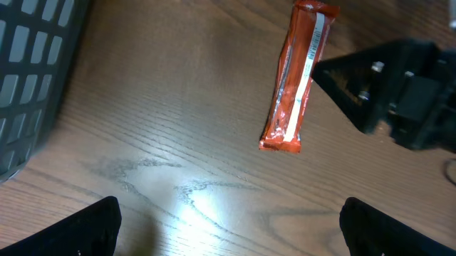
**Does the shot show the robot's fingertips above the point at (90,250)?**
yes

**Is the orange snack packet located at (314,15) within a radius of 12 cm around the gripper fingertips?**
no

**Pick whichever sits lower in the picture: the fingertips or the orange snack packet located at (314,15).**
the fingertips

